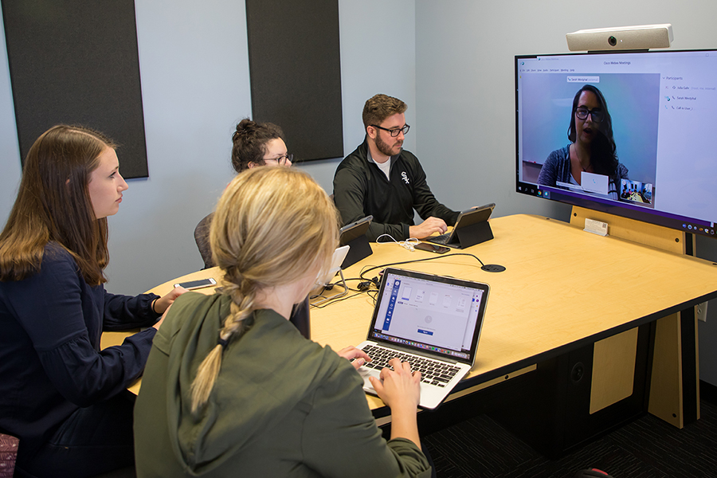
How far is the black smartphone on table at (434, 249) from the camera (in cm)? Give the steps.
Opposite edges: (416, 245), (448, 251)
Actual size ≈ 14.7 cm
Size in the image = √((448 - 416)² + (251 - 245)²) = 33 px
Focal length ≈ 560 px
Distance from the camera = focal length × actual size / size in the image = 560 × 14.7 / 33 = 249.5 cm
